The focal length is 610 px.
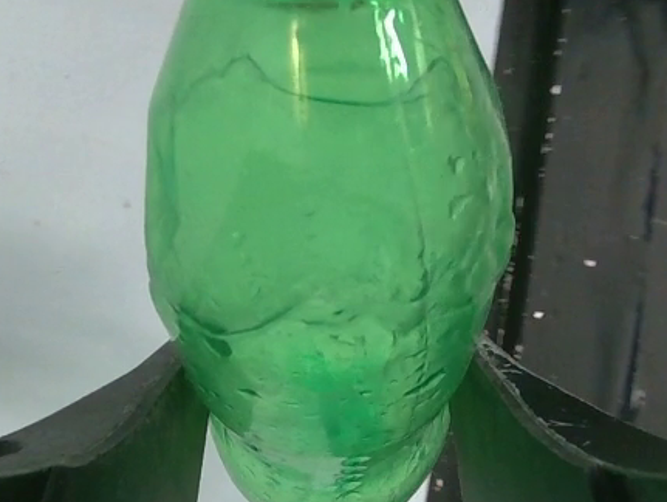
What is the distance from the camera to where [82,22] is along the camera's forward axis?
290 millimetres

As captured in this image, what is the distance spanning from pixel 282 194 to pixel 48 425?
0.05 metres

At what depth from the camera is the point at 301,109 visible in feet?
0.26

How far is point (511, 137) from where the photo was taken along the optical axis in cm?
31.0

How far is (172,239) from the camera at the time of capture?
94mm

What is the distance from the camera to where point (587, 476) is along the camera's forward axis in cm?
6.4

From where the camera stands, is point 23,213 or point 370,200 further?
point 23,213

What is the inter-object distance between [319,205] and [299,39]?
0.02 m

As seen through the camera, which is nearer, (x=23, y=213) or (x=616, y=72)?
(x=23, y=213)

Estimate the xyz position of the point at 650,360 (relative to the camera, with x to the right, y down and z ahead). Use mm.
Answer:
(158, 54, 295)

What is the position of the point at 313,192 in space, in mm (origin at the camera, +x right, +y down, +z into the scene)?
(-3, -8, 83)

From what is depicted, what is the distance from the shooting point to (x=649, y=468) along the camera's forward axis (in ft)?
0.21

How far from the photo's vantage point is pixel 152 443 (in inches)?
3.64

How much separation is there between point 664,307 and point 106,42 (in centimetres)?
30.3

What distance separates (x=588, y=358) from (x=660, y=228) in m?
0.08

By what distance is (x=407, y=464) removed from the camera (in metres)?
0.13

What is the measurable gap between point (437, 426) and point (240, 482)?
46 mm

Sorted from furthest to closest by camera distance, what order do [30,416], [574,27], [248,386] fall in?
[574,27] → [30,416] → [248,386]

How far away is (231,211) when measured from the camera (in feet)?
0.28

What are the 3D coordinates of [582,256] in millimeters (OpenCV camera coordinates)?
(125, 3, 300)

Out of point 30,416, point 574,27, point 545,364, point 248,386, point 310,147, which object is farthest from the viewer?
point 574,27

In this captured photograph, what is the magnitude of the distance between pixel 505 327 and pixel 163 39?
21.8 centimetres

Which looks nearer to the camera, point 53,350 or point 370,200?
point 370,200
